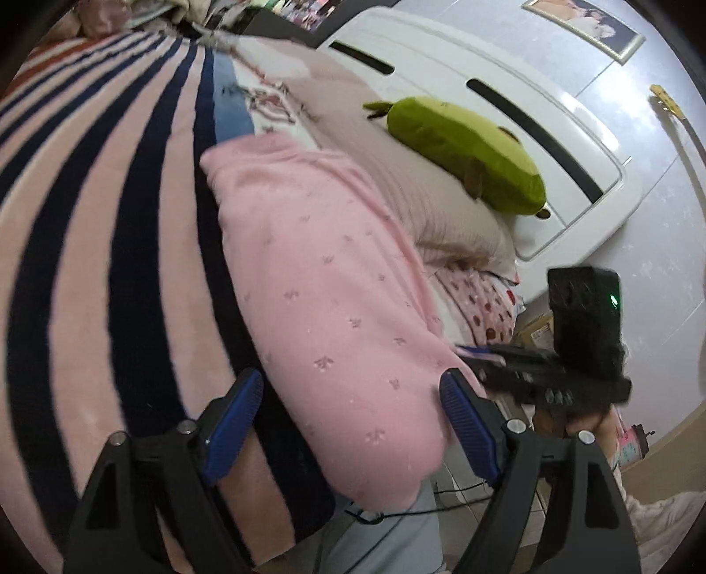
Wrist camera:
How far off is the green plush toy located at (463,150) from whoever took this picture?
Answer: About 38.6 centimetres.
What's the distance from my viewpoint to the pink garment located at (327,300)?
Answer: About 12.1 centimetres.
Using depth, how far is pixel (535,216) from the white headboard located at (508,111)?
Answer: About 34.9 centimetres.
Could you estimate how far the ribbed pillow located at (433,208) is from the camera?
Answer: About 31.1 centimetres.
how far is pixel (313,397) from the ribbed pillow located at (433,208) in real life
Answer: About 28.4 centimetres.
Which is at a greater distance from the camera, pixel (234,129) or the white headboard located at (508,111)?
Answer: The white headboard located at (508,111).
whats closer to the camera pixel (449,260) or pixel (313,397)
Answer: Pixel (313,397).
